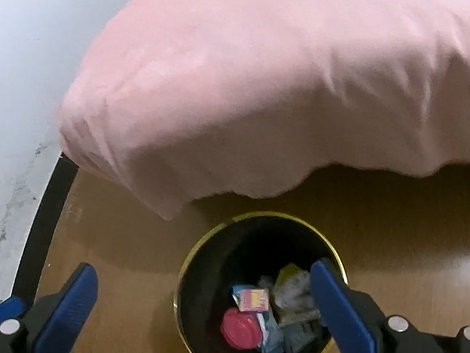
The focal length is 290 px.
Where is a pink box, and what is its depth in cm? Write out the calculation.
Pixel: (253, 298)
Endpoints: (239, 300), (269, 300)
Span in pixels = 269 - 239 = 30 px
True span ≈ 5.6 cm
Distance from the camera = focal length · true span / span in pixels = 290 · 5.6 / 30 = 54.1 cm
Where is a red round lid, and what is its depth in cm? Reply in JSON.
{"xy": [240, 327], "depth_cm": 48.7}
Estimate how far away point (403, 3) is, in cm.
23.7
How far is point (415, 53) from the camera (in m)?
0.214
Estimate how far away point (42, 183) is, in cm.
100.8
